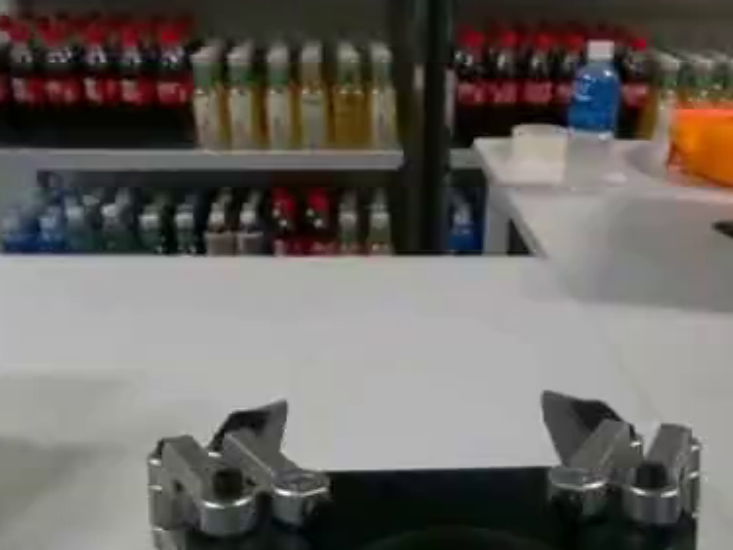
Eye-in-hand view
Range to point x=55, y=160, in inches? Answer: It's 53.4 inches away.
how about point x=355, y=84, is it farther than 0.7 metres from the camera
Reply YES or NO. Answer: YES
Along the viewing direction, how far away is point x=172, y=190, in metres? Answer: Roughly 1.600 metres from the viewpoint.
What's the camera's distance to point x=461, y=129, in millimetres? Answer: 1382 millimetres.
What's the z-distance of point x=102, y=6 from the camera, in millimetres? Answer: Around 1545 millimetres.
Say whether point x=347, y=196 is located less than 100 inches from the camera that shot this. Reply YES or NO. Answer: YES
